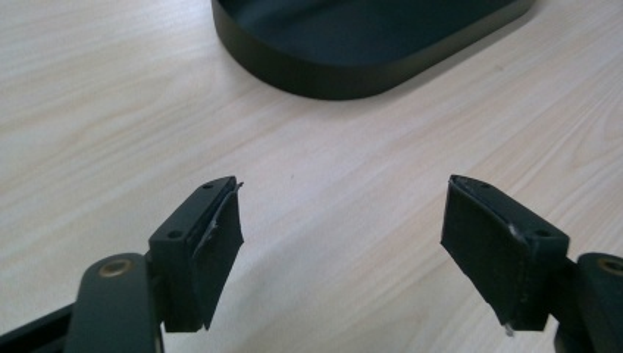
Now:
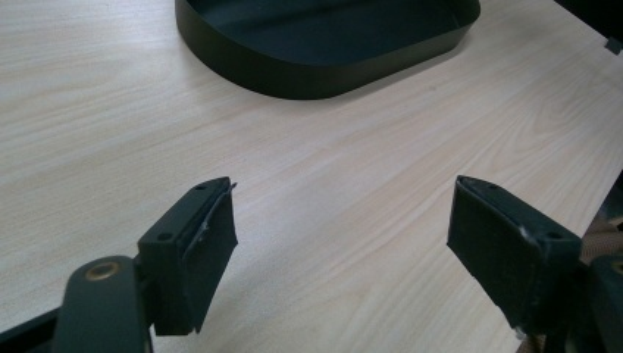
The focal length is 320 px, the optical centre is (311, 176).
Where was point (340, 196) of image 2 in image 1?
[393, 209]
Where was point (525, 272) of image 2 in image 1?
on the gripper
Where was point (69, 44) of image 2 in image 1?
[117, 65]
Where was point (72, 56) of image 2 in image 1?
[120, 78]
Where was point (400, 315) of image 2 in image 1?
[461, 341]
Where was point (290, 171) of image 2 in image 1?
[339, 184]
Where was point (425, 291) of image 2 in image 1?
[489, 314]
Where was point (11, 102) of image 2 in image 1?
[73, 133]
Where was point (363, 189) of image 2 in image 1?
[419, 199]
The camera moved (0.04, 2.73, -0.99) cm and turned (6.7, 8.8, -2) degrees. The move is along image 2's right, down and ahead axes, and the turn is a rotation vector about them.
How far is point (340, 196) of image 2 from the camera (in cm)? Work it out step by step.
Match in image 1: (393, 209)
Lens distortion: small
Without the rotation = (393, 209) rotated by (-6.7, -8.8, 2) degrees = (341, 248)
Disparity in y = 248 - 196 = 52 px
Pixels from centre = 248 - 176 = 72 px
Depth = (focal length * move down - pixels from centre * move ahead) / disparity = (320 * 2.73 - 72 * (-0.99)) / 52 = (873.6 - (-71.28)) / 52 = 944.88 / 52 = 18.2 cm
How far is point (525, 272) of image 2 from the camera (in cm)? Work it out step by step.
Match in image 1: it moves with the camera, so can't triangulate
Depth ~ 6.7 cm
